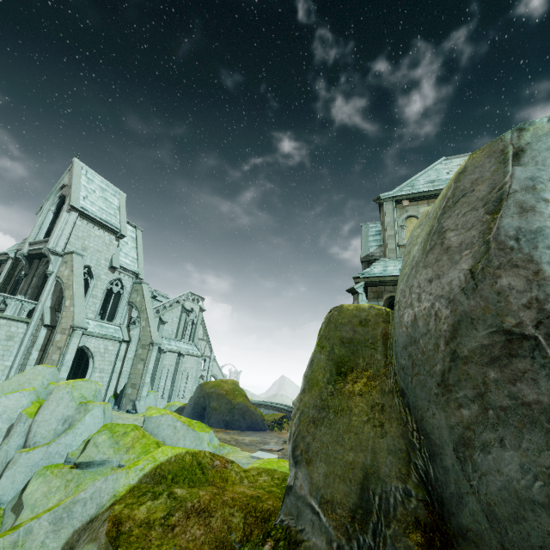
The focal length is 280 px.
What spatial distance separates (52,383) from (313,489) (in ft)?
67.7

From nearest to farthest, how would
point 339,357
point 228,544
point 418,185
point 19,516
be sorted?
point 339,357
point 228,544
point 19,516
point 418,185

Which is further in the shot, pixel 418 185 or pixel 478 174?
pixel 418 185

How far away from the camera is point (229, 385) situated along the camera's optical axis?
23281mm

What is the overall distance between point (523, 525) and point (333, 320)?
189cm

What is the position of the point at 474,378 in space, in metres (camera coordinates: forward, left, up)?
(1.44, -1.04, -0.54)

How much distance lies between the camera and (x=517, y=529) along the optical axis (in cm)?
117

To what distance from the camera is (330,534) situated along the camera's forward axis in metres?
1.49

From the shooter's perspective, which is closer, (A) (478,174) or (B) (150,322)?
(A) (478,174)

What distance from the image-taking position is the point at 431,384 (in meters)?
1.67

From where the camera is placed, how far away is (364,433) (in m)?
1.82

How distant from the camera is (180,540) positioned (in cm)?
290

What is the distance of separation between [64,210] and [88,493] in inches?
1017

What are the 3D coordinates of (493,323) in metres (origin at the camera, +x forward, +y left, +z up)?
(1.39, -1.11, -0.25)

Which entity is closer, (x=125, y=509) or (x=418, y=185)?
(x=125, y=509)

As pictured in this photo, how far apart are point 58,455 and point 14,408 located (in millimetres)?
4820

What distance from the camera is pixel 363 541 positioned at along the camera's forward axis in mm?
1448

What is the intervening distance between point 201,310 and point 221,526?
36547mm

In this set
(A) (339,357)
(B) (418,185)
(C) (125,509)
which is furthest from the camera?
(B) (418,185)

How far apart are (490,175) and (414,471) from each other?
6.09 ft

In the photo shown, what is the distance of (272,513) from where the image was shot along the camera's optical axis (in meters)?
3.14

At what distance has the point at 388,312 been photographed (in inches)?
107

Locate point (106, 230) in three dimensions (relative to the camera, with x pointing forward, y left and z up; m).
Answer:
(26.12, 16.04, 4.20)
